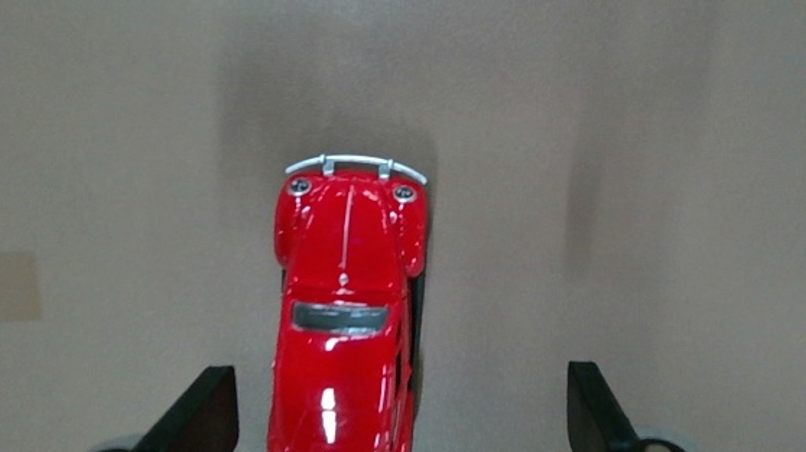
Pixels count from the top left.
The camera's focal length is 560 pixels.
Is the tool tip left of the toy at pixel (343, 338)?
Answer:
No.
